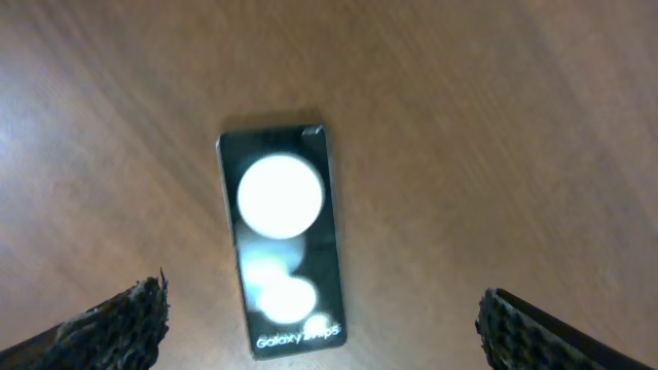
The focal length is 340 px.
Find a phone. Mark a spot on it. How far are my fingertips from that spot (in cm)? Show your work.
Where the fingertips would meet: pixel (326, 304), depth ≈ 9.5 cm
Phone: pixel (272, 158), depth ≈ 22.4 cm
Forward = object depth - fingertip depth = 22.4 - 9.5 = 12.9 cm
Right of the fingertips ≈ -3.7 cm
Down from the fingertips ≈ -5.2 cm
Total distance = √(forward² + right² + down²) = √(12.9² + (-3.7)² + (-5.2)²) = 14.4 cm
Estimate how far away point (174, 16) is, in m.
0.210
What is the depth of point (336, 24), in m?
0.225
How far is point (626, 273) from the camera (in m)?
0.284
